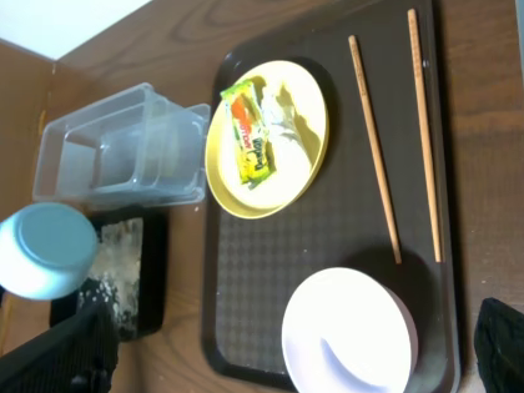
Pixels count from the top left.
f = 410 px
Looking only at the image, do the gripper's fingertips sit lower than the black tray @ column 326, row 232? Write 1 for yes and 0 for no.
1.

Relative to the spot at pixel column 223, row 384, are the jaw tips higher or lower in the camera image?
Higher.

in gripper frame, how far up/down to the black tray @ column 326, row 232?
Down: 13.9 centimetres.

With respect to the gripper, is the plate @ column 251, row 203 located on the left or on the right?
Left.

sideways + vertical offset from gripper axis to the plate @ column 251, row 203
Left: 4.6 centimetres and down: 14.4 centimetres.

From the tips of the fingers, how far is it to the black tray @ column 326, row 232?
About 31.4 centimetres.

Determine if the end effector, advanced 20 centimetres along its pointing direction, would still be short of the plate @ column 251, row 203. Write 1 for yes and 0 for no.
1

